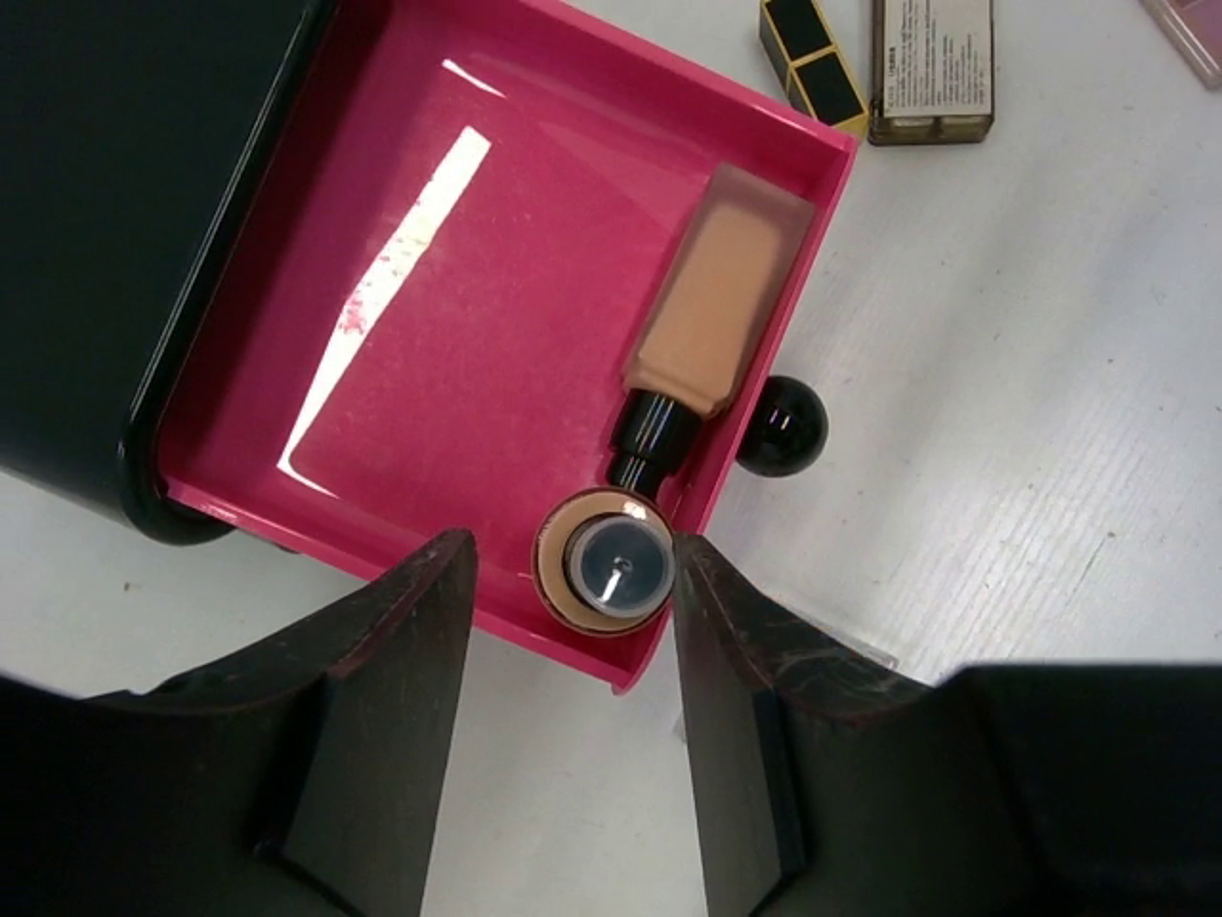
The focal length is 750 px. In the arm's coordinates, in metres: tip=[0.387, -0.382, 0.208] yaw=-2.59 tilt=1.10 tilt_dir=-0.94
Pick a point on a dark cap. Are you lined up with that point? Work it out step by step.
Dark cap: pixel (604, 560)
Spot straight below the gripper: (593, 561)
Error right in the picture ~ 0.002 m
Error up in the picture ~ 0.000 m
Picture right, in the arm's axes = (cos(yaw), sin(yaw)) = (cos(-2.59), sin(-2.59)) = (-0.852, -0.524)
Picture up, in the arm's axes = (-sin(yaw), cos(yaw)) = (0.524, -0.852)
Move = error right * picture right + error up * picture up = 0.002 * (-0.852, -0.524) + 0.000 * (0.524, -0.852) = (-0.002, -0.001) m
Target = tip + move = (0.387, -0.382) + (-0.002, -0.001) = (0.385, -0.383) m
Length of the move = sqrt((-0.002)**2 + (-0.001)**2) = 0.002 m
Lined up (within 0.02 m)? 0.002 < 0.02, so yes
